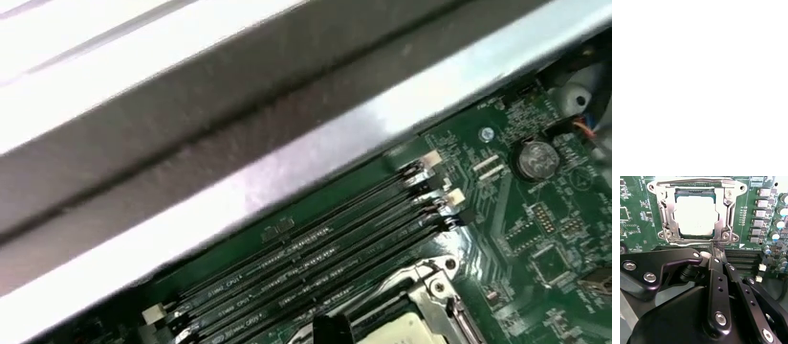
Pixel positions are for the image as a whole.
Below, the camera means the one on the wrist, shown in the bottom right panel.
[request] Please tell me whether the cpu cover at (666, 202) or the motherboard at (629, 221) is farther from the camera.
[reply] The motherboard
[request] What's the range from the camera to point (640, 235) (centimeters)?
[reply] 18.3 cm
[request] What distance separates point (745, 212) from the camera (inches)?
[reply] 5.9 in
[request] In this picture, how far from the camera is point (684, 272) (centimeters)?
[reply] 11.1 cm
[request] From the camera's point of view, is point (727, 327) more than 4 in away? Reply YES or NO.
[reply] NO
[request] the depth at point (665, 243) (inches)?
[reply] 7.3 in
